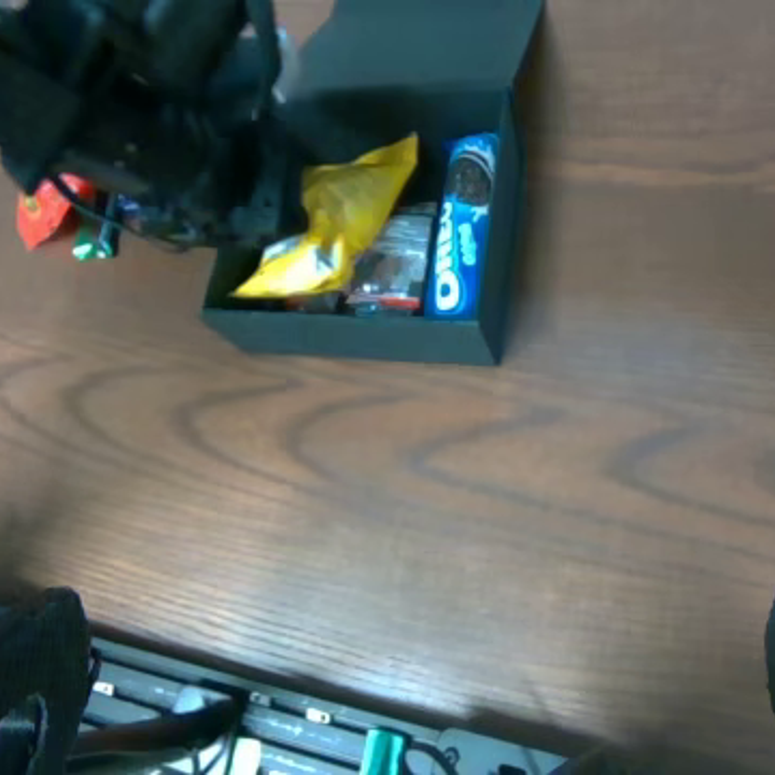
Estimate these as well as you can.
Query: Tell me the distance from the viewpoint to the blue packet near (463, 207). Report lengths in centimetres. No need to be exact.
Result: The camera is 50 centimeters from the blue packet near (463, 207).
Query: If the gripper were to line up with the blue packet near (463, 207), would it shift left or right?
Result: Should be right.
